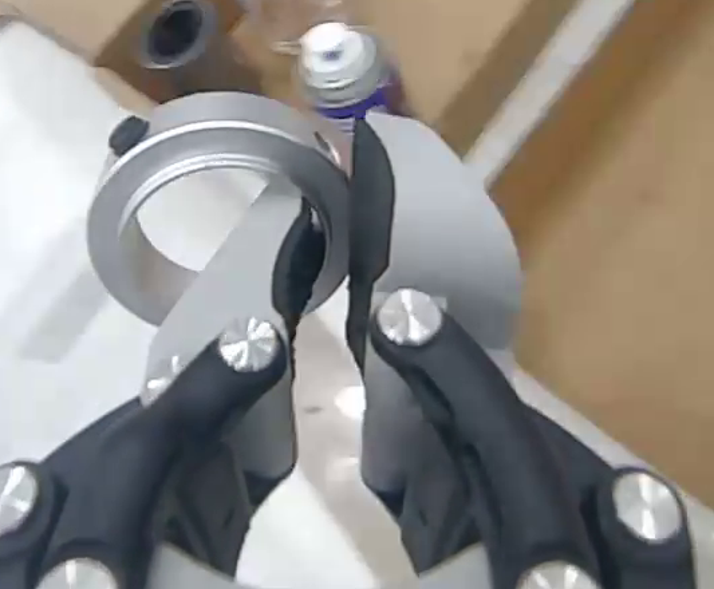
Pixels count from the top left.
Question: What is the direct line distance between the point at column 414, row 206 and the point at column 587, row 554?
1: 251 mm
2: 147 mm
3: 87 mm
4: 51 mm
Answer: 4

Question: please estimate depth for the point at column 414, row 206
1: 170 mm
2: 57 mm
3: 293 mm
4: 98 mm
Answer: 4

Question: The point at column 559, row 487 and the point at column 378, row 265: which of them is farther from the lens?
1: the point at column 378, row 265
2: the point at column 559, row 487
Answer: 1

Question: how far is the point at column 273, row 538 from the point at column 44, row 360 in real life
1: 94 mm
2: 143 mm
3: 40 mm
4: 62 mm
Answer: 2

